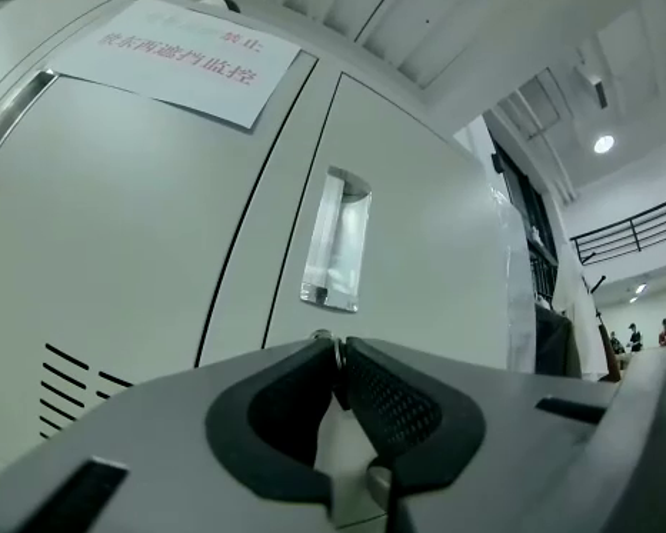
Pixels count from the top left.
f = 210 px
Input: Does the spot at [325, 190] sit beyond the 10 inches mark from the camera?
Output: no
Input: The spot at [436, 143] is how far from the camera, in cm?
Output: about 25.2 centimeters
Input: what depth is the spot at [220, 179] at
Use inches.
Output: about 4.8 inches
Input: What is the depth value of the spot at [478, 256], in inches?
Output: about 9.3 inches
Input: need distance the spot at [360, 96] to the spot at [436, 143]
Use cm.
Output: about 12.7 centimeters
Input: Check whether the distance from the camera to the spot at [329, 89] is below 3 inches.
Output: no
